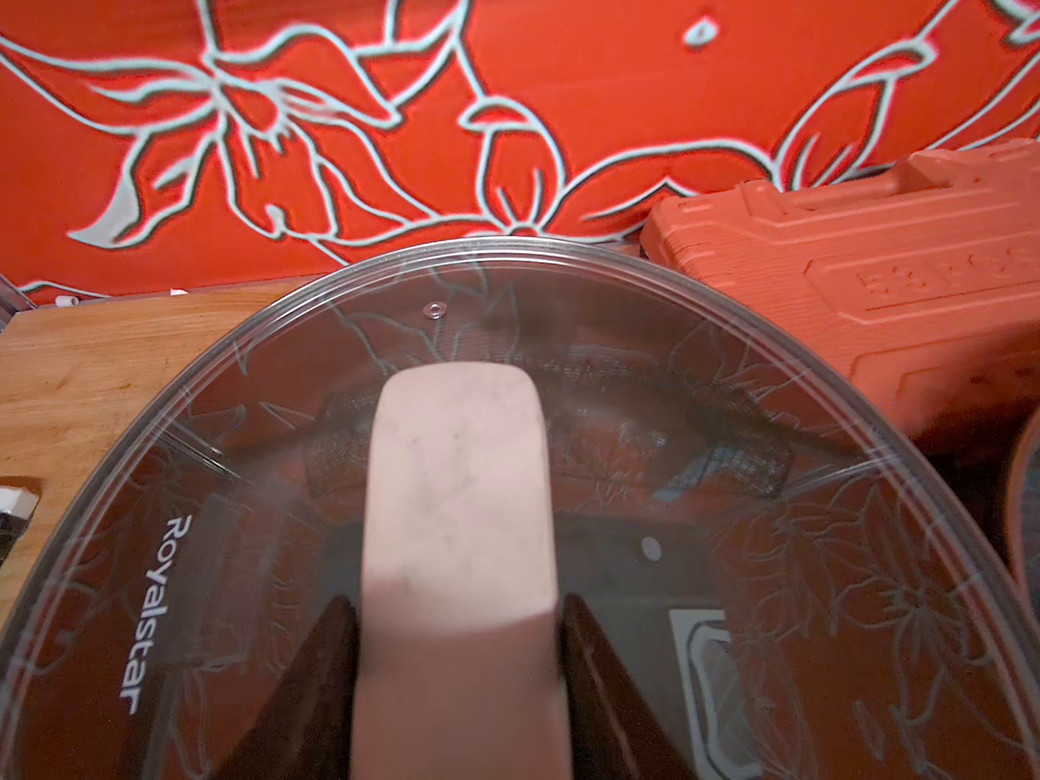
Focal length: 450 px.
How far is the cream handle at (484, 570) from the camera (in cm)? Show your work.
Actual size ≈ 3.8 cm
Opposite edges: (362, 570), (556, 570)
Size in pixels = 556 − 362 = 194 px
Distance = focal length × actual size ÷ size in pixels = 450 × 3.8 ÷ 194 = 8.8 cm
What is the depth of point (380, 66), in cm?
30.3
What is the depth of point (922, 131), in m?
0.340
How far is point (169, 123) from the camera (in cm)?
32.6
